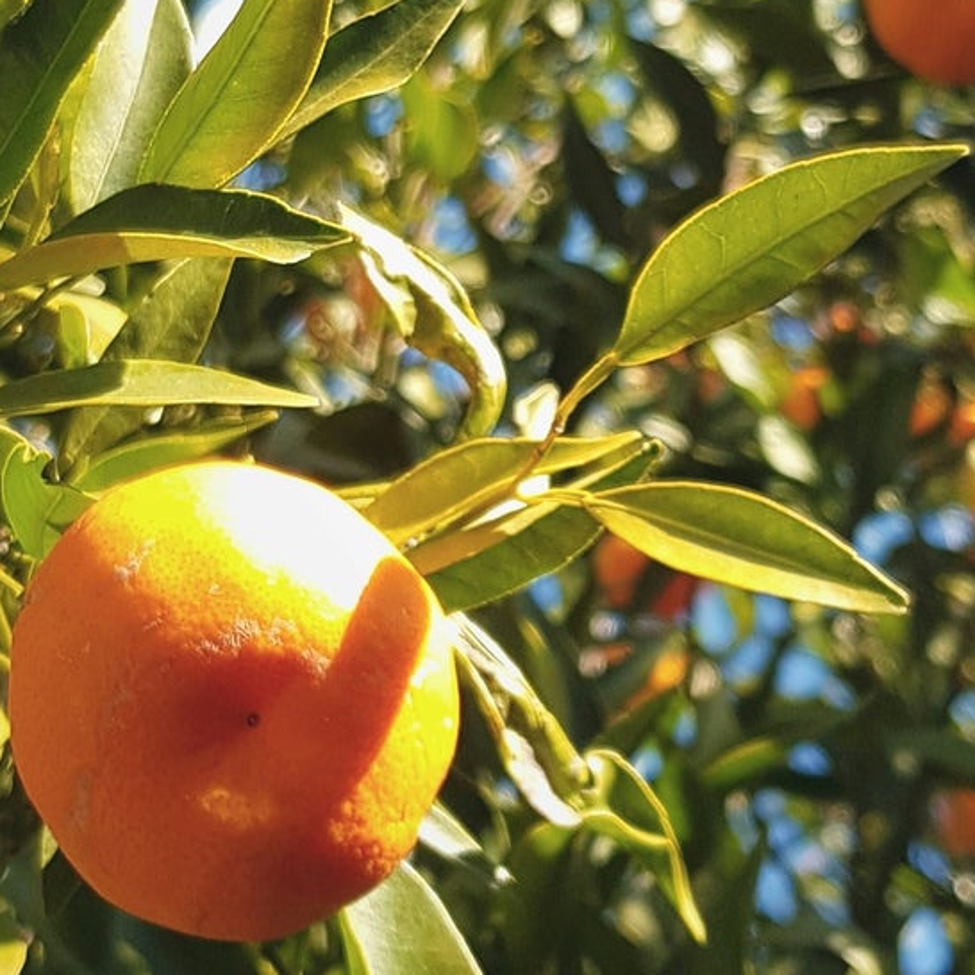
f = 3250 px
Question: Looking at the picture, what's the actual width of the orange at (231,697), in inches? Round it.
Answer: The orange at (231,697): about 3 inches.

